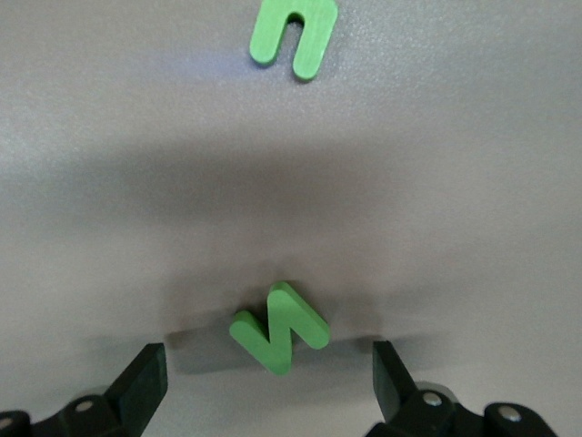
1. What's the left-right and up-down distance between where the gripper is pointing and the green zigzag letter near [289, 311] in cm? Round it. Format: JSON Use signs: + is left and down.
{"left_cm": -1, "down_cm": -3}
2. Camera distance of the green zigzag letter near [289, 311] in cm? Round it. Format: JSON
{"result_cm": 14}
